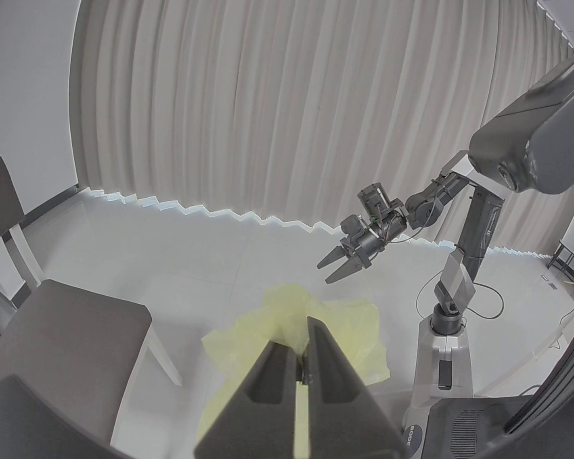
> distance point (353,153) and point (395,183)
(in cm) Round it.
39
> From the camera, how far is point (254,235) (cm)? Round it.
148
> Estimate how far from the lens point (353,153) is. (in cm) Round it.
131
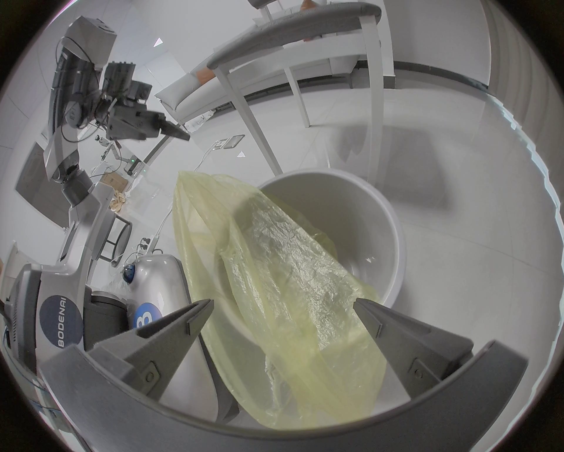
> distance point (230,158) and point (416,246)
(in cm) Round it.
93
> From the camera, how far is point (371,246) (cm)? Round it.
19
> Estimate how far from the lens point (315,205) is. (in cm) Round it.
26
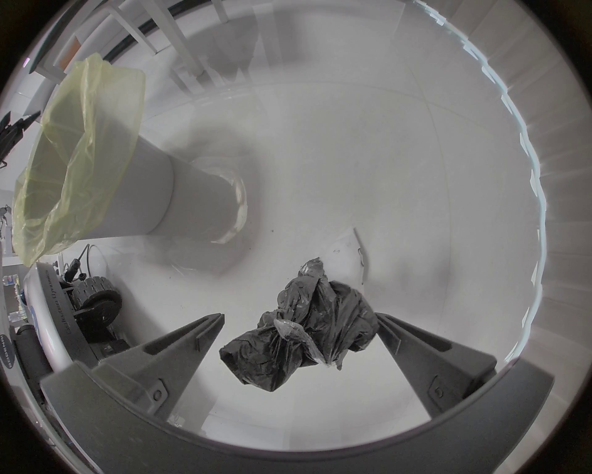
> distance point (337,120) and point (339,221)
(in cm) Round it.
17
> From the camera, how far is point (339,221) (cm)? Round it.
22
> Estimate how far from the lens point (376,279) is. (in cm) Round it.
22
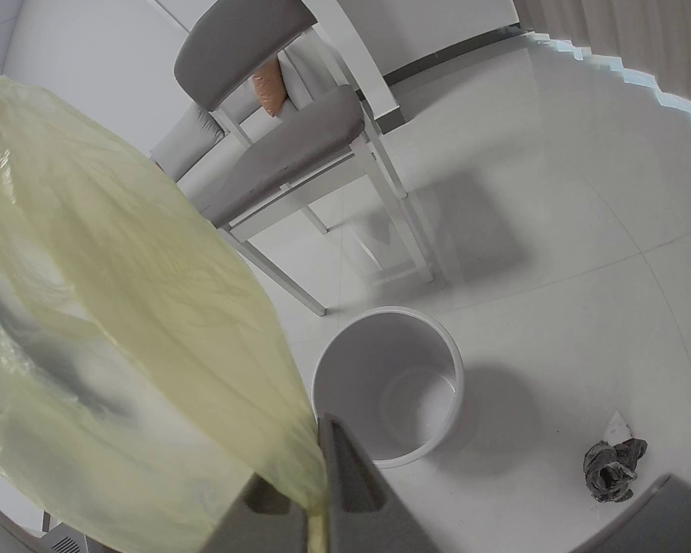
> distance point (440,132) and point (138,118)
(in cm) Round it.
244
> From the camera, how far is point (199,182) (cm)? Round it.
139
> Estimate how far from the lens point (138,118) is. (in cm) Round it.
161
